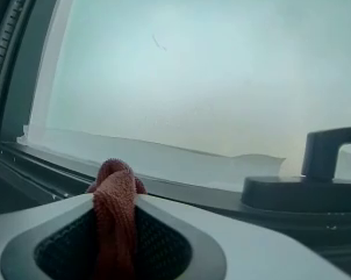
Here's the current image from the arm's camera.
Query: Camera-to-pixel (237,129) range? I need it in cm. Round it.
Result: Looks like 17 cm.
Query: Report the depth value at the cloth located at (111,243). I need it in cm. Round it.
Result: Maybe 9 cm.
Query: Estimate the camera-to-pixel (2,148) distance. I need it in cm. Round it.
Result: Roughly 17 cm.
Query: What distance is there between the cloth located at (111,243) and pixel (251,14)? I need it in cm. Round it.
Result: Looks like 25 cm.
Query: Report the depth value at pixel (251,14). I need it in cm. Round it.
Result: About 17 cm.
